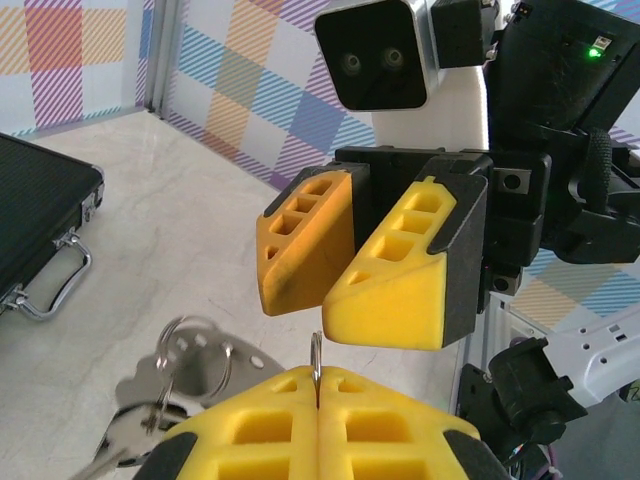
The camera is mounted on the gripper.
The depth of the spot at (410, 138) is 17.3 cm.
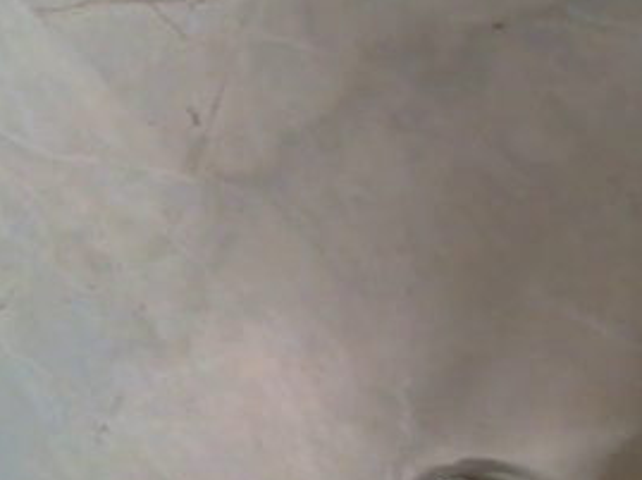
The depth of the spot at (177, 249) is 11.0 cm.
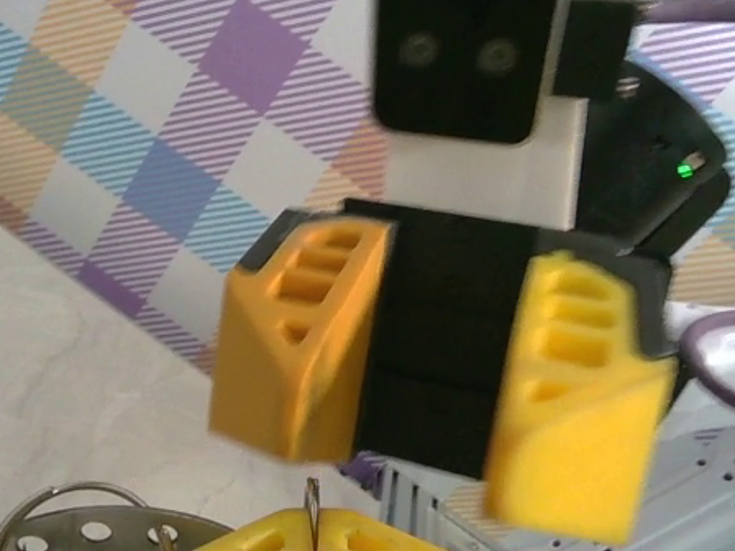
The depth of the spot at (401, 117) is 16.4 cm.
